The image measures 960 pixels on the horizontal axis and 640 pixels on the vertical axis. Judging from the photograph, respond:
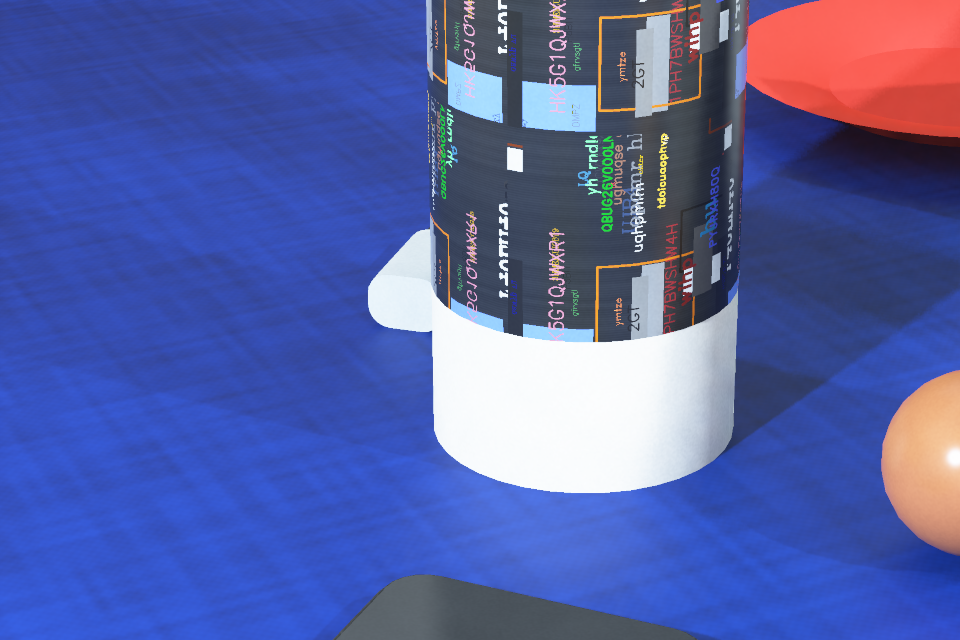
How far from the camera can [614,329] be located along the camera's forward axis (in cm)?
59.6

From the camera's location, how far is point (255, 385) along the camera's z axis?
2.194 feet

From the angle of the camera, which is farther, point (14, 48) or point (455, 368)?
point (14, 48)

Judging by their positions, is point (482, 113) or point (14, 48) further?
point (14, 48)

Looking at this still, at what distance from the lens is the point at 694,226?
1.949 feet

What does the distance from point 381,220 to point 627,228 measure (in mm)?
198

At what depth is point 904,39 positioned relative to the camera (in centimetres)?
90.7

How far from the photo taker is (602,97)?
1.875 ft

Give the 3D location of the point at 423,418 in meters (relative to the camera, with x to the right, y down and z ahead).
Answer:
(-0.014, 0.025, 0.650)

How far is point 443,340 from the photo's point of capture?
2.040 feet

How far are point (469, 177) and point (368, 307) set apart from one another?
5.04 inches

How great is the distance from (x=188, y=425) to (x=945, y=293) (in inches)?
8.67

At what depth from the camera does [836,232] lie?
2.496 feet

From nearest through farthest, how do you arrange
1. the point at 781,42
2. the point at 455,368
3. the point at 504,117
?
the point at 504,117, the point at 455,368, the point at 781,42

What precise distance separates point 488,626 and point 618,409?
0.08 metres

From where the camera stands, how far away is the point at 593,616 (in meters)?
0.55

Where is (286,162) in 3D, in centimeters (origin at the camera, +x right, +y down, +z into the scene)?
(-6.2, -5.1, 81.8)

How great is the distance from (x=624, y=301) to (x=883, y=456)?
69 millimetres

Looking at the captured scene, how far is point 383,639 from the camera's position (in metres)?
0.54

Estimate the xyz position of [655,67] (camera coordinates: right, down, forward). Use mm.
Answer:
(39, -57, 571)

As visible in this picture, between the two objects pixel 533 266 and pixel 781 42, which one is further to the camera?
pixel 781 42

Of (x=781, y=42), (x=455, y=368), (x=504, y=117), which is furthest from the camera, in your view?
(x=781, y=42)
